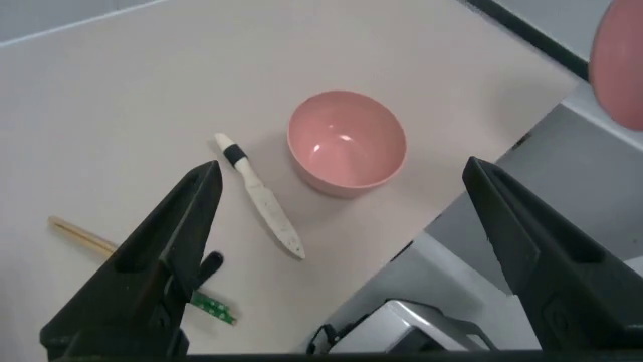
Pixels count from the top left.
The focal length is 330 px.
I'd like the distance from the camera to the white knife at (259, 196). 40.5 cm
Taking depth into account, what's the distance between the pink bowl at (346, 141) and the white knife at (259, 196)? 14.5 cm
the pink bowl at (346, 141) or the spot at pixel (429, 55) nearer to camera The pink bowl at (346, 141)
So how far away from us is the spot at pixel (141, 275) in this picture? 7.7 cm
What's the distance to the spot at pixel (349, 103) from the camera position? 43.7 cm
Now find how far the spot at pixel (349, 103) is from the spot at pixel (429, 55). 30.3 cm
